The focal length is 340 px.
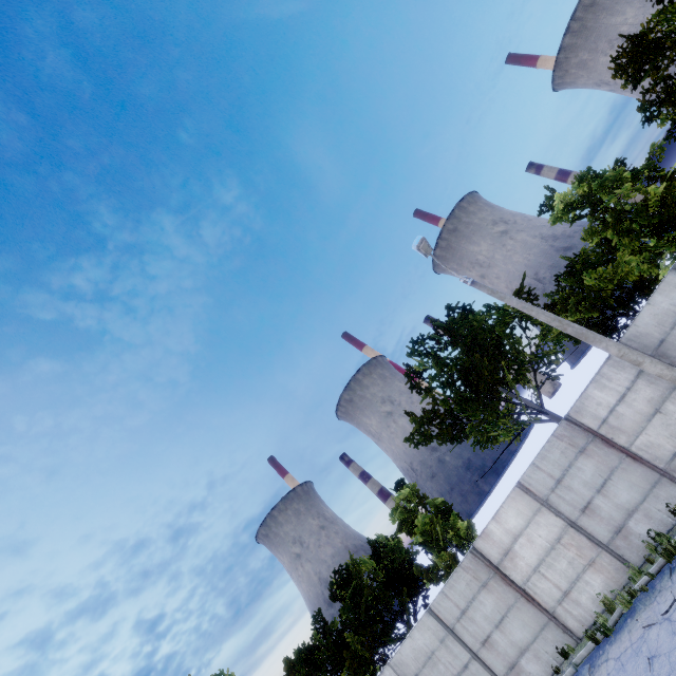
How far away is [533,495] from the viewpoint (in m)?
11.6

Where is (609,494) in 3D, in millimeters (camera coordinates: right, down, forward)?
(8632, 4978, 10727)

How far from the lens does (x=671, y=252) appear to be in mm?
13000

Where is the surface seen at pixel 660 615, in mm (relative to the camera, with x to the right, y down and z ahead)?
(7794, 6697, 8164)

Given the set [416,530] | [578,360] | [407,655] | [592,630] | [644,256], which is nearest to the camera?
[592,630]

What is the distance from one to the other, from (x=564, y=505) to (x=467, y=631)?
18.6ft

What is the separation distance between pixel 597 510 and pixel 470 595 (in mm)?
5243

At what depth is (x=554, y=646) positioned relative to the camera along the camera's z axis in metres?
10.8

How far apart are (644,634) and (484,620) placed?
16.1 feet

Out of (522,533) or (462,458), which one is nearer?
(522,533)

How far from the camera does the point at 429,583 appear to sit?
656 inches

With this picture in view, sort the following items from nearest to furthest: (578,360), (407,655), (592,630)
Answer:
1. (592,630)
2. (407,655)
3. (578,360)

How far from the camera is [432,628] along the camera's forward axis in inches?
491

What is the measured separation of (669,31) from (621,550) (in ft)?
68.1

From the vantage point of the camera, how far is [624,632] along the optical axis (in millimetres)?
9055

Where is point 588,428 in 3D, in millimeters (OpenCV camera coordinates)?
(8297, 2987, 11180)

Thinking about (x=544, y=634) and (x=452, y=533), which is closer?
(x=544, y=634)

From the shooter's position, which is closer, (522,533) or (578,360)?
(522,533)

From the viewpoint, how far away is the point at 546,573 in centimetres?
1120

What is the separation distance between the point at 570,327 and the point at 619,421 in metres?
3.45

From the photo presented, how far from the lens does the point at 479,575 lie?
1200 centimetres

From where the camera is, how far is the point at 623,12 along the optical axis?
7950 centimetres

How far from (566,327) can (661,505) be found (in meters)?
5.90
